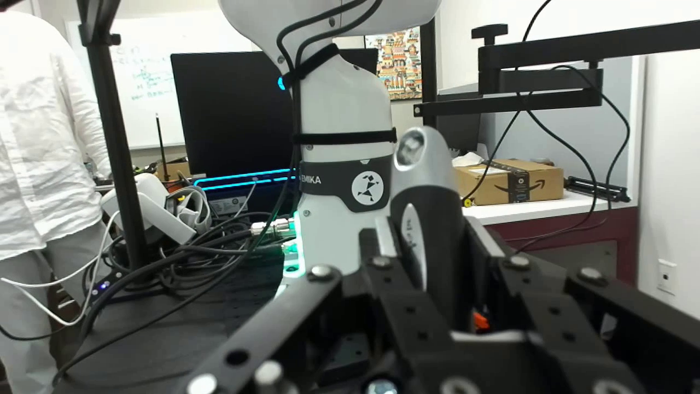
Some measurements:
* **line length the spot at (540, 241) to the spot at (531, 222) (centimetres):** 8.9
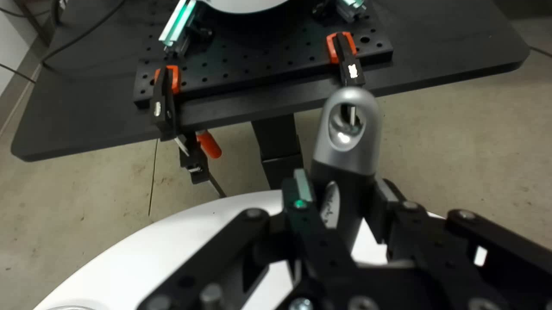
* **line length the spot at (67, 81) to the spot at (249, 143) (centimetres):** 99.5
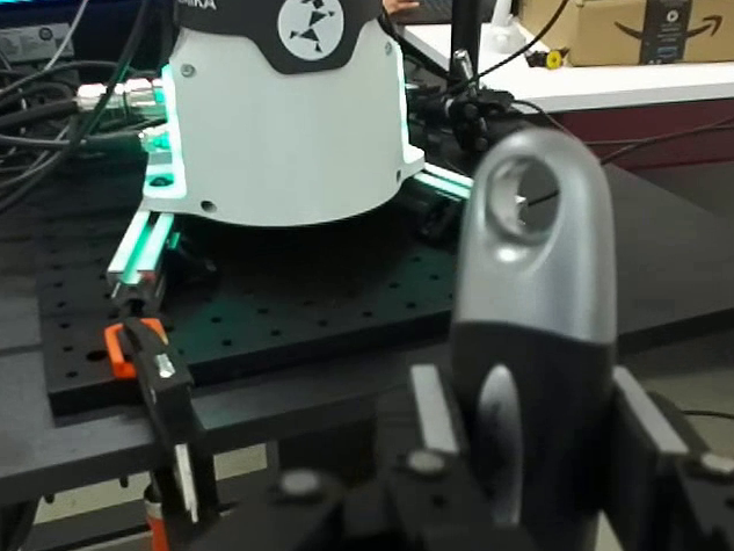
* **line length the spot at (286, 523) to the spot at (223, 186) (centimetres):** 39.5
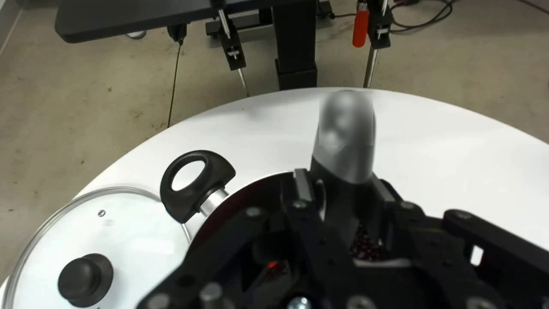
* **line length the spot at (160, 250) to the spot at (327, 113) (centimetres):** 36.0
